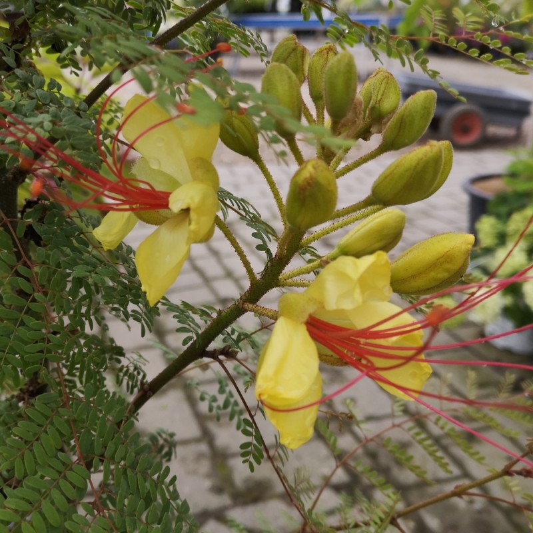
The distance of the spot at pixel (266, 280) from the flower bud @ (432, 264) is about five centimetres.
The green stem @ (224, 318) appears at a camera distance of twenty-seven centimetres.
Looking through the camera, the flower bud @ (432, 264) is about twenty-five centimetres away.
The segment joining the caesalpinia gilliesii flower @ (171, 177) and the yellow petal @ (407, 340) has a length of eight centimetres.
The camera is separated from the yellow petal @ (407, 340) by twenty-four centimetres.
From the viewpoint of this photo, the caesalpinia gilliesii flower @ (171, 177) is twenty-five centimetres away.
